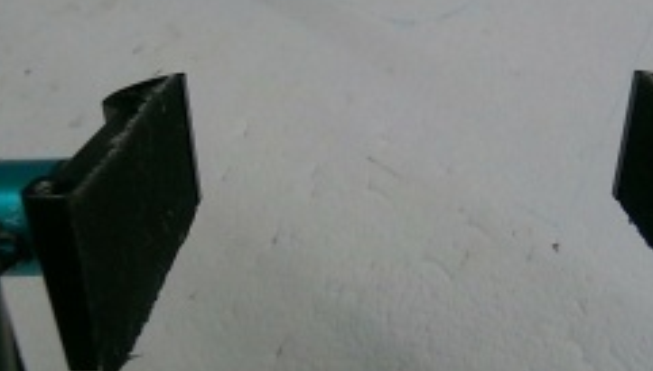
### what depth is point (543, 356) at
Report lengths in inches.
6.3 inches

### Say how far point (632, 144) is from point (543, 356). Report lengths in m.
0.076 metres

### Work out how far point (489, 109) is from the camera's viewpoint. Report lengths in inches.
8.2 inches

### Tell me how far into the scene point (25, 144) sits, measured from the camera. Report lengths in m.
0.192 metres

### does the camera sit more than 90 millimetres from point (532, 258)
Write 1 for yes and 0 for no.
1

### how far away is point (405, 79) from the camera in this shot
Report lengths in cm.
21.6 centimetres

